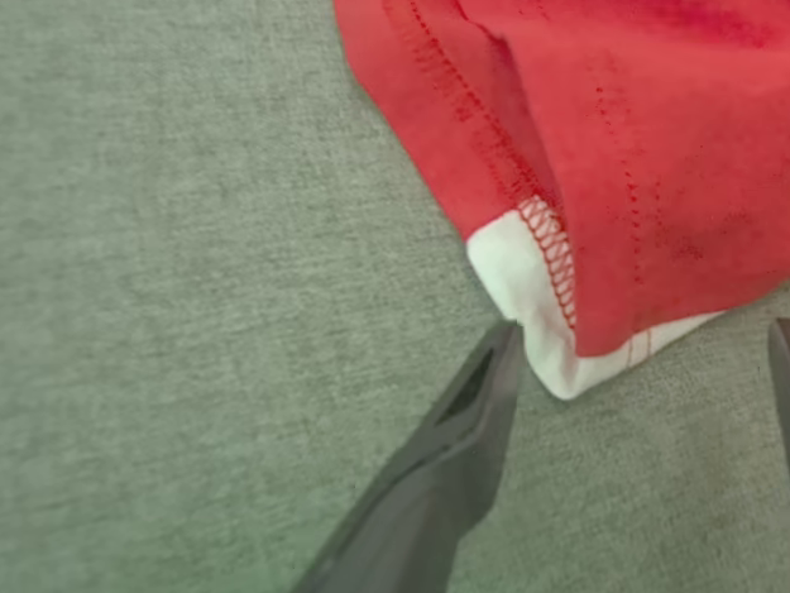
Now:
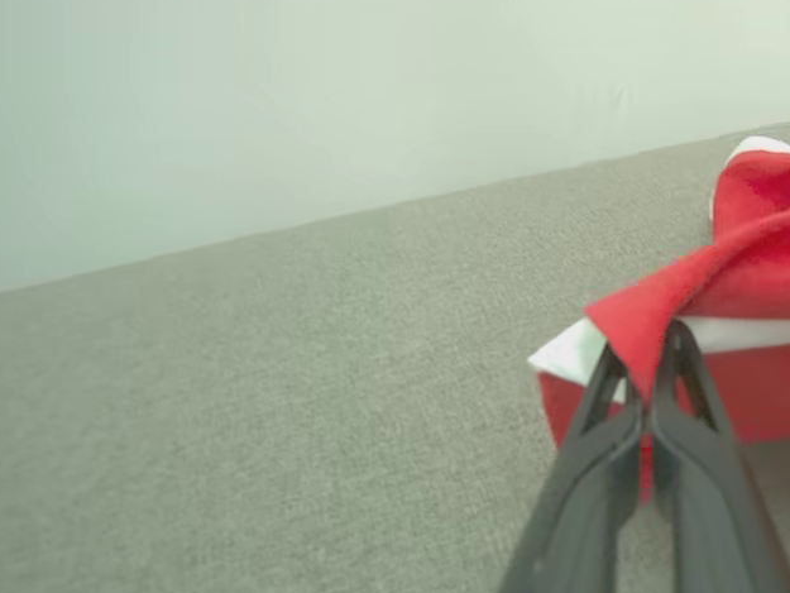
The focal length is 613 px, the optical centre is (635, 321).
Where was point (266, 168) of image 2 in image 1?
out of view
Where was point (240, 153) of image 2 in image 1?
out of view
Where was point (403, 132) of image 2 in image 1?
out of view
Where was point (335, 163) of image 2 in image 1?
out of view
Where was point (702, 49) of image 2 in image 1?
out of view
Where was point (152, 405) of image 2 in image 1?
out of view
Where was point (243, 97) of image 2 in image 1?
out of view
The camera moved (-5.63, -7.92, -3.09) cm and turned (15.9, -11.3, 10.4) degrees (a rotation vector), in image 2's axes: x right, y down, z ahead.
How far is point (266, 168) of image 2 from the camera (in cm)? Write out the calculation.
Same point in image 1: out of view, so can't triangulate
Estimated depth ≈ 48.7 cm
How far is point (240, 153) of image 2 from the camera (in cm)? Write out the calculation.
Same point in image 1: out of view, so can't triangulate
Estimated depth ≈ 47.4 cm
